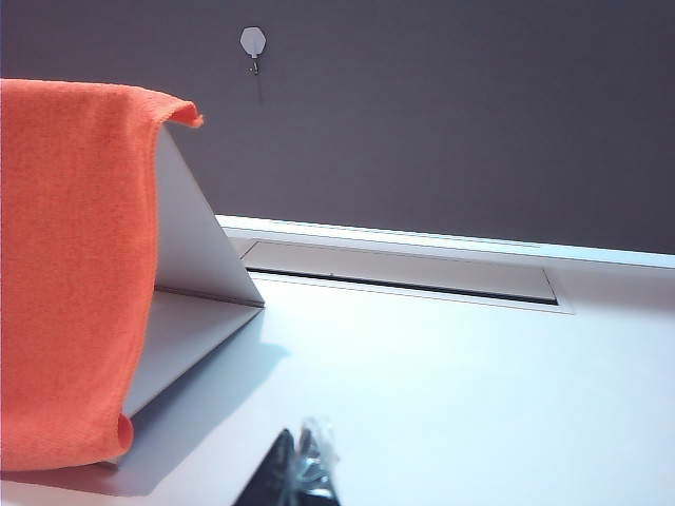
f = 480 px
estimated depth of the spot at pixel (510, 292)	21.0 inches
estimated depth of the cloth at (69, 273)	11.3 inches
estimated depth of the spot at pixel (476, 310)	19.6 inches
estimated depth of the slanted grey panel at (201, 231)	14.8 inches
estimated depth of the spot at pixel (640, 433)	13.4 inches
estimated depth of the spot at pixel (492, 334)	17.9 inches
